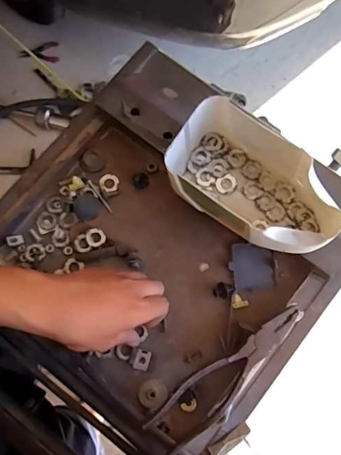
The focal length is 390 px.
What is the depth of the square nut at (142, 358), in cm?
42.6
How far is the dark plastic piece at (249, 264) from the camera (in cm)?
44.6
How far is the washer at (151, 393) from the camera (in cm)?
41.8
